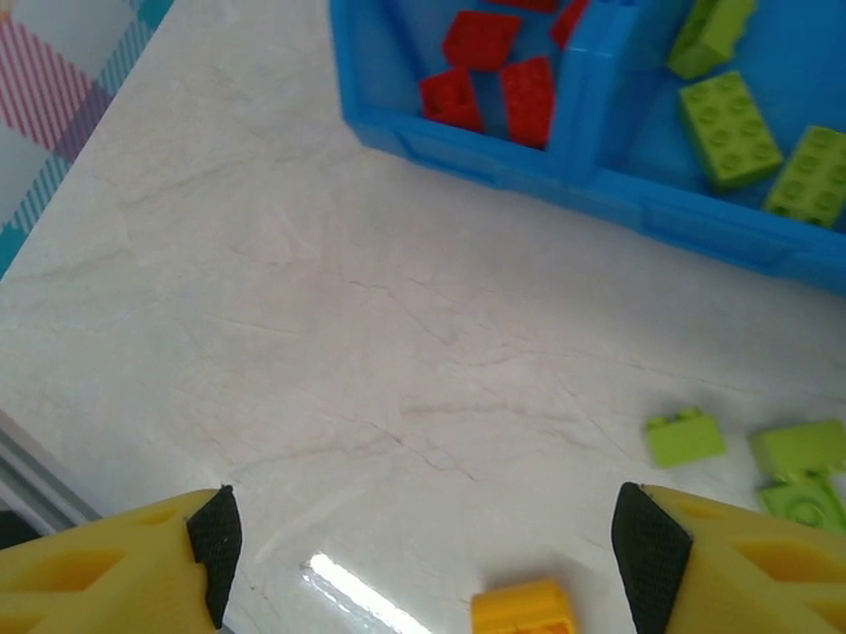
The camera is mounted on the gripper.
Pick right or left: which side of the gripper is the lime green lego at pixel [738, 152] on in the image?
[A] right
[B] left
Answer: A
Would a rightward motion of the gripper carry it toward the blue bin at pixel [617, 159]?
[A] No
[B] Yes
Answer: B
